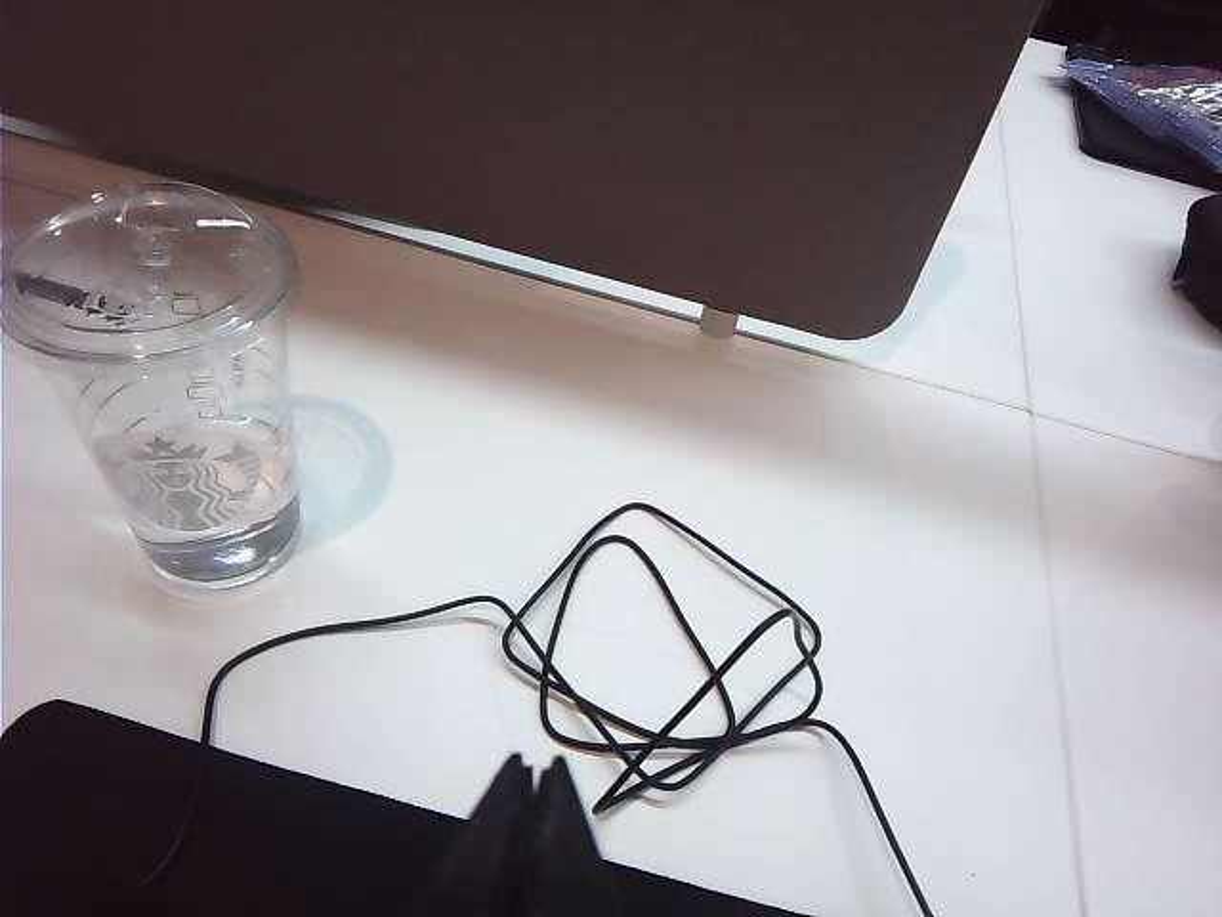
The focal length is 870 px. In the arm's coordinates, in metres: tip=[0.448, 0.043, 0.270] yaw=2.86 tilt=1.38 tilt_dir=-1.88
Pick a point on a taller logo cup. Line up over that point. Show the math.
Taller logo cup: at (182, 383)
Spot straight below the gripper: below the image
Offset right in the image ≈ -0.125 m
Offset up in the image ≈ 0.179 m
Image right, in the arm's axes = (cos(yaw), sin(yaw)) = (cos(2.86), sin(2.86)) = (-0.961, 0.278)
Image up, in the arm's axes = (-sin(yaw), cos(yaw)) = (-0.278, -0.961)
Move = offset right × image right + offset up × image up = -0.125 × (-0.961, 0.278) + 0.179 × (-0.278, -0.961) = (0.070, -0.207) m
Target = tip + move = (0.448, 0.043) + (0.070, -0.207) = (0.518, -0.164) m
Length of the move = √(0.070² + (-0.207)²) = 0.219 m
Lined up already (within 0.02 m)? 0.219 ≥ 0.02, so no
